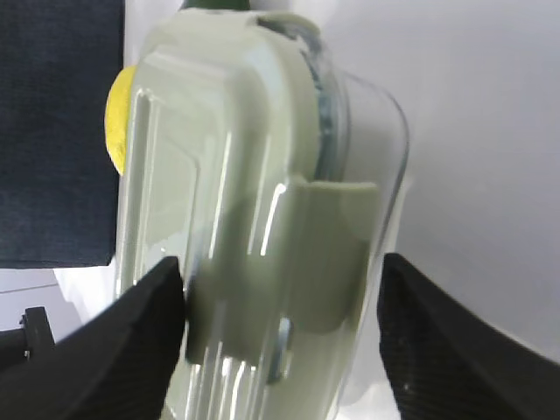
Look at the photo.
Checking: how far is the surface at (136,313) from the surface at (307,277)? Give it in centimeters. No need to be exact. Around 4 cm.
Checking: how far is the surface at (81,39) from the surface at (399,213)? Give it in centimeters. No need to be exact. Around 30 cm.
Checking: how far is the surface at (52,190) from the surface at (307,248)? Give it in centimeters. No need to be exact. Around 30 cm.
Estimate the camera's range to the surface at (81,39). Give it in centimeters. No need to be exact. Roughly 33 cm from the viewpoint.
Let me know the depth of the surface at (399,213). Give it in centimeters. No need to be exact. The camera is 14 cm from the surface at (399,213).
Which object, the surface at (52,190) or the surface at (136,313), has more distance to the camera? The surface at (52,190) lies farther out.
